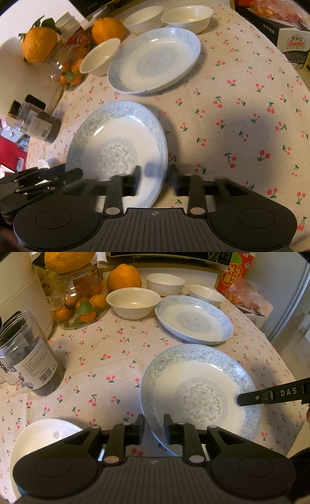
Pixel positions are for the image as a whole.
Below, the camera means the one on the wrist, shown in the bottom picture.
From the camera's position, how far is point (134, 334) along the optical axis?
26.1 cm

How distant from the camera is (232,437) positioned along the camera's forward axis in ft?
0.25

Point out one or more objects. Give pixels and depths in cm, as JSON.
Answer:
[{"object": "patterned plate", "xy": [201, 395], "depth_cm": 19.5}, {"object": "cherry-print tablecloth", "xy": [108, 360], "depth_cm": 22.4}]

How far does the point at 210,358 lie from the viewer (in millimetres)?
215

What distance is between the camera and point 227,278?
0.56 meters

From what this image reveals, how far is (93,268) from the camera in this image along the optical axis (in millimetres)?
262

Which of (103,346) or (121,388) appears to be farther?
(103,346)

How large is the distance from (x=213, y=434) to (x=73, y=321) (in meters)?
0.32

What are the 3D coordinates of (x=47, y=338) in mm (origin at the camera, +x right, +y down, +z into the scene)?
(-228, -97, 235)

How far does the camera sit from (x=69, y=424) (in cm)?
13.9

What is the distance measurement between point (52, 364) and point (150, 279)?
0.36m

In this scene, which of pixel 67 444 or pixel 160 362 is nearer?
pixel 67 444

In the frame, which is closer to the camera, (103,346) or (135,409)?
(135,409)

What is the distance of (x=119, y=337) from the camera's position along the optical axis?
252 mm

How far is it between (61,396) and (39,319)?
166 mm

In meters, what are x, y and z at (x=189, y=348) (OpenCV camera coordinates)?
(0.055, -0.054, 0.212)

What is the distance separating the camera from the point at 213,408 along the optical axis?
0.19 m
